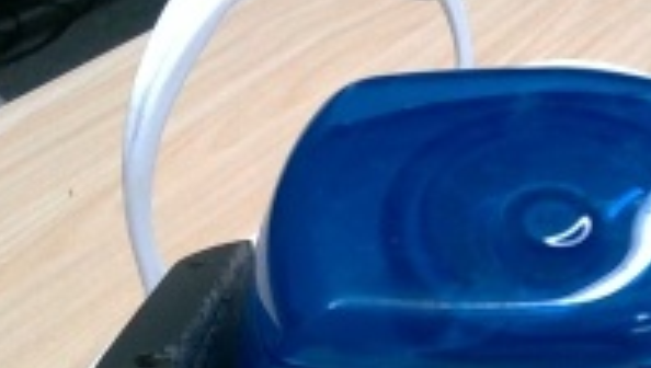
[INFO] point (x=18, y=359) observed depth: 26.0 cm
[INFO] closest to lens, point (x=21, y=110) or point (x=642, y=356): point (x=642, y=356)
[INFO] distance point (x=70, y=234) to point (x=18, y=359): 6.1 cm
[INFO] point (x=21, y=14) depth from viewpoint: 179.8 cm
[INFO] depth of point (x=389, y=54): 37.8 cm
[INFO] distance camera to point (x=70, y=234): 30.4 cm
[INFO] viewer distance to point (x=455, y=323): 6.2 cm
